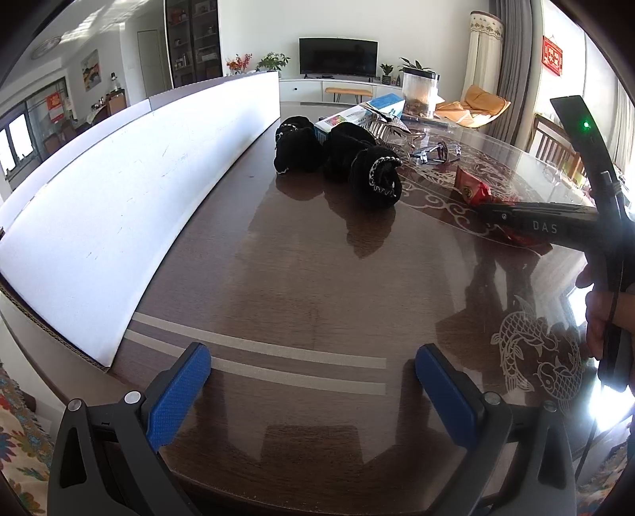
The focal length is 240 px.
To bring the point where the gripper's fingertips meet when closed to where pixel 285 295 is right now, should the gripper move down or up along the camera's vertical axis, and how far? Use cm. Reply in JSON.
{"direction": "up", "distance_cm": 2.3}

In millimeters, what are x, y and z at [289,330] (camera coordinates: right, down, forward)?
(-12, 29, 126)

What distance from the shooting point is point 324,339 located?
0.122 m

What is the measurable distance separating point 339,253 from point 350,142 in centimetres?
10.5

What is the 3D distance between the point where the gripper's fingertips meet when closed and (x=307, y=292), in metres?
0.027

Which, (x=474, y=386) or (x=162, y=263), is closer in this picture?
(x=474, y=386)

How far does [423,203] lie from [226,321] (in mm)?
194

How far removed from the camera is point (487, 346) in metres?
0.114

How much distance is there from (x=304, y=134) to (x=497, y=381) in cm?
25.6

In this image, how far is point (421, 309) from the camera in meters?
0.133

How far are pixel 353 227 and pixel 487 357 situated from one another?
13.0 cm

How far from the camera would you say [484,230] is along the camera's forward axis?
18.4 centimetres

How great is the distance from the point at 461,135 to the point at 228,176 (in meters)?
0.503

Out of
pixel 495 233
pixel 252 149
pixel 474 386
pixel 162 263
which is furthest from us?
pixel 252 149

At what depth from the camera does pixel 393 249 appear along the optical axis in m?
0.164

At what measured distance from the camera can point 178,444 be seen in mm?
83

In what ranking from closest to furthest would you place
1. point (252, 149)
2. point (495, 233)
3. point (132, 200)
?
point (132, 200) → point (495, 233) → point (252, 149)

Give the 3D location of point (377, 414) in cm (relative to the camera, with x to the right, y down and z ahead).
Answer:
(3.0, 6.4, 9.7)

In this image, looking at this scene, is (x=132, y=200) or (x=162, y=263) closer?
(x=132, y=200)

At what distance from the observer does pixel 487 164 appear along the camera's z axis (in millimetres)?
308

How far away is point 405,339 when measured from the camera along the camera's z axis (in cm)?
12.1

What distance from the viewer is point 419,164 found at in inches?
10.41

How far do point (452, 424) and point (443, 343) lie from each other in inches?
2.37

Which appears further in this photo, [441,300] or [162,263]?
[162,263]

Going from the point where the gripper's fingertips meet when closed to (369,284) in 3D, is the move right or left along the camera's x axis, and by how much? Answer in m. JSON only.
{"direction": "right", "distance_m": 0.035}

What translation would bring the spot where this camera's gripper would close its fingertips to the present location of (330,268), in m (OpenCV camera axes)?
(0.012, -0.039, 0.022)

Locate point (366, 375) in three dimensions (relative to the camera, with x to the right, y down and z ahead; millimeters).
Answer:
(26, 48, 109)
